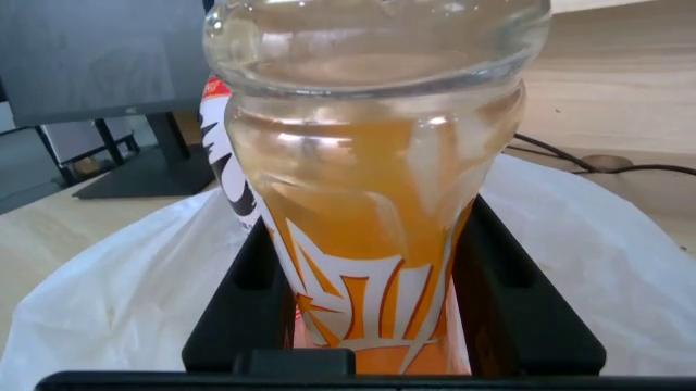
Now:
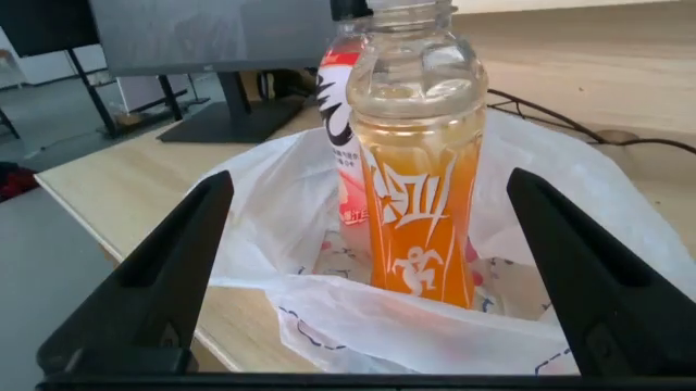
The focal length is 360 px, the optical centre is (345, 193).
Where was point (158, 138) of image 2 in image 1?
[75, 195]
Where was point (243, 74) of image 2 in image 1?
[177, 115]
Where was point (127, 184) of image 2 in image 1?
[17, 259]
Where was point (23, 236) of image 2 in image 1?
out of view
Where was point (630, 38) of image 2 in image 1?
[607, 51]
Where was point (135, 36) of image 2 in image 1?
[43, 78]
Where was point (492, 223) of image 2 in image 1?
hidden
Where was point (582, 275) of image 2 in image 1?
on the gripper
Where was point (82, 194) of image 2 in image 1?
out of view
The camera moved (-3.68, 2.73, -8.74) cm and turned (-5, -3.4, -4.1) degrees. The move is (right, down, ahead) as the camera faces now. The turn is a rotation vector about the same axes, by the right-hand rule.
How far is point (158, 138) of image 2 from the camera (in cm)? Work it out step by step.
Same point in image 1: (75, 195)
Lens distortion: small
Without the rotation = (75, 195) rotated by (5, 3.4, 4.1) degrees = (107, 146)
Shift in x = 107 - 158 = -51 px
Pixels from centre = 107 - 345 = -238 px
Depth = (focal length * move right - pixels from centre * move ahead) / shift = (360 * (-3.68) - (-238) * (-8.74)) / (-51) = (-1324.8 - 2080.12) / (-51) = -3404.92 / (-51) = 66.8 cm
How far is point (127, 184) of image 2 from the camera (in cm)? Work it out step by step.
Same point in image 1: (17, 259)
Lens distortion: small
Without the rotation = (17, 259) rotated by (5, 3.4, 4.1) degrees = (54, 203)
Shift in x = 54 - 127 = -73 px
Pixels from centre = 54 - 345 = -291 px
Depth = (focal length * move right - pixels from centre * move ahead) / shift = (360 * (-3.68) - (-291) * (-8.74)) / (-73) = (-1324.8 - 2543.34) / (-73) = -3868.14 / (-73) = 53.0 cm
